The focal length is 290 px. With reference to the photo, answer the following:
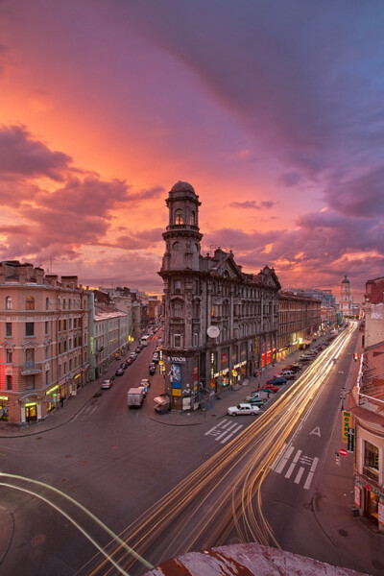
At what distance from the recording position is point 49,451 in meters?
30.0

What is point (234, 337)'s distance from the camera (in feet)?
185

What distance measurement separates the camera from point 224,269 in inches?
2047

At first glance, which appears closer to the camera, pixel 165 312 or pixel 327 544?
pixel 327 544

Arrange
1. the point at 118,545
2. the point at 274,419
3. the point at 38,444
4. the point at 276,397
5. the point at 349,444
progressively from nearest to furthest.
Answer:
1. the point at 118,545
2. the point at 349,444
3. the point at 38,444
4. the point at 274,419
5. the point at 276,397

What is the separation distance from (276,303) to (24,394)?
2425 inches

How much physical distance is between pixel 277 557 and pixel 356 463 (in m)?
13.1

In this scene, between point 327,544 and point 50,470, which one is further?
point 50,470

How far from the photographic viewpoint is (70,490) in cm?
2327

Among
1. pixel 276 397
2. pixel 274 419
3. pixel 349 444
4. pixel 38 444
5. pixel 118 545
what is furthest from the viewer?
pixel 276 397

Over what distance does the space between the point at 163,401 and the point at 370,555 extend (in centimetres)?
2843

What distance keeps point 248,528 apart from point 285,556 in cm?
851

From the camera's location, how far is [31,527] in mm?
19281

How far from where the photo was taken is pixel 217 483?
2408 centimetres

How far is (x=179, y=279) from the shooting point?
43.9 meters

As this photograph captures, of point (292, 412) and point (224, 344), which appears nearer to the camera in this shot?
point (292, 412)

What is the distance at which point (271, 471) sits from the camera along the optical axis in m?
25.9

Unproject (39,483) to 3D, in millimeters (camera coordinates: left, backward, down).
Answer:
(12538, -24266, 16098)

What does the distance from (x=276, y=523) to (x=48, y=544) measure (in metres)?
14.3

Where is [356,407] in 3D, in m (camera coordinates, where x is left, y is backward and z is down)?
(-11.30, -20.22, 8.21)

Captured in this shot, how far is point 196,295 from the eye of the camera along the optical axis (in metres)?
44.3

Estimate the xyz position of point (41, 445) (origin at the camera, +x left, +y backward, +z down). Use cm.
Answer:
(1602, -3141, 1684)

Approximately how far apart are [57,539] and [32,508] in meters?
4.34
